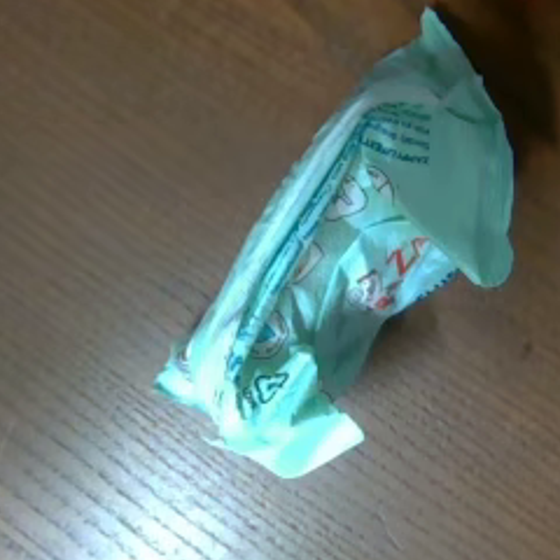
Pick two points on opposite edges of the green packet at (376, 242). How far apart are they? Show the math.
True size ≈ 9.7 cm
Opposite edges: (214, 424), (496, 109)
Size in pixels = sqrt((496 - 214)^2 + (424 - 109)^2) = 423 px
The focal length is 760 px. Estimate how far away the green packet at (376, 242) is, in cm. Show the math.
Distance from the camera = focal length * true size / size in pixels = 760 * 9.7 / 423 = 17.4 cm
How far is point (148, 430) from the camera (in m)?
0.237
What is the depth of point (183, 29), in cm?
21.0
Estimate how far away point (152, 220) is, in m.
0.223
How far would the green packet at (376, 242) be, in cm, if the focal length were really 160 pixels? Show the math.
Distance from the camera = focal length * true size / size in pixels = 160 * 9.7 / 423 = 3.7 cm
